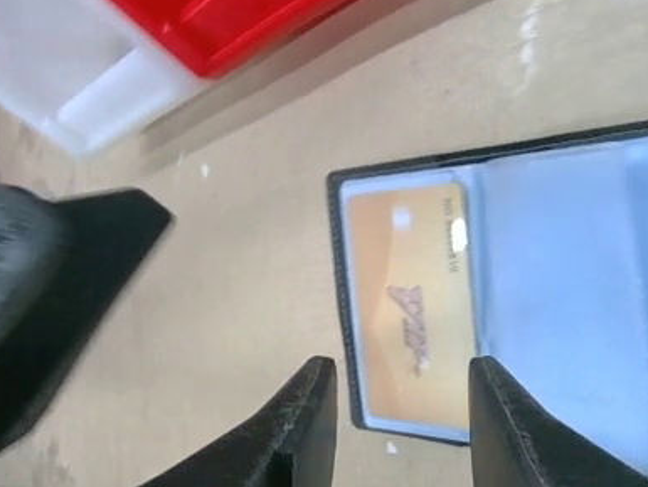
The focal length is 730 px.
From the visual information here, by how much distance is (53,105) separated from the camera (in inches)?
14.74

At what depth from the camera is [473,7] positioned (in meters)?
0.242

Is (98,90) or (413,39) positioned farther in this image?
(98,90)

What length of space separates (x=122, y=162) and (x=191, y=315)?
0.325ft

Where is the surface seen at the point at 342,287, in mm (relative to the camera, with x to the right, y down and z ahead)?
(8, 18, 298)

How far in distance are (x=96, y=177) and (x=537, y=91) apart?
29.9 centimetres

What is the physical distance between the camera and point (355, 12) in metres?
0.282

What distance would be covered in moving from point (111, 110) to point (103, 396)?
8.02 inches

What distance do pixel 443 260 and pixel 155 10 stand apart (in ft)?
0.463

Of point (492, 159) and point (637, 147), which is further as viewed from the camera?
point (492, 159)

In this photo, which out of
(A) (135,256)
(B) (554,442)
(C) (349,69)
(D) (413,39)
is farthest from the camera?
(C) (349,69)

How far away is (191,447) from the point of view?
40.3cm

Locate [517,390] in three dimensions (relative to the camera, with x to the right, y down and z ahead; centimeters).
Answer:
(3.2, 2.4, 11.8)

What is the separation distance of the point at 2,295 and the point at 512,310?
15.4cm

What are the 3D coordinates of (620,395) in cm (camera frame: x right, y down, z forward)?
(8.6, 4.4, 20.1)

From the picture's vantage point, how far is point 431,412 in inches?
10.31

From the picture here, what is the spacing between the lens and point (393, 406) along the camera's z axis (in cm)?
27.9

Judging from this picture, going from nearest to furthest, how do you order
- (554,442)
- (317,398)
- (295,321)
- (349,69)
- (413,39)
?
(554,442)
(317,398)
(413,39)
(349,69)
(295,321)

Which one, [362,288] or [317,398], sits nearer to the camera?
[317,398]

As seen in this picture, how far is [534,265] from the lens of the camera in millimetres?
220

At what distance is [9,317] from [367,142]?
17.9 centimetres

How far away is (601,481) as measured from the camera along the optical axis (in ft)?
0.259

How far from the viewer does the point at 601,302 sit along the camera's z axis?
203 millimetres
